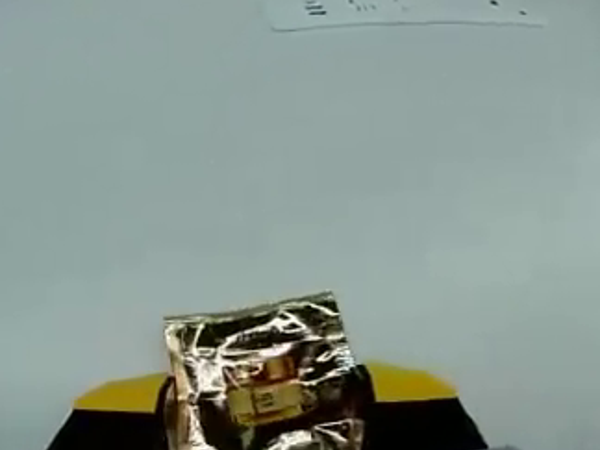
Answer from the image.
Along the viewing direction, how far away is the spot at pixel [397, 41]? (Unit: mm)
Around 253mm.
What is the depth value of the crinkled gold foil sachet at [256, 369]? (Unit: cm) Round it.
Around 12cm.
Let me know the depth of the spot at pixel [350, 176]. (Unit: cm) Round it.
Around 18cm.
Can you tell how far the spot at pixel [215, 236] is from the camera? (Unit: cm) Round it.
Around 16cm.
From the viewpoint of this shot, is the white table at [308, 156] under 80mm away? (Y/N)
N.
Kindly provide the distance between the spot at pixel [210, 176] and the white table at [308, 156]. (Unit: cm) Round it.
Around 5cm.
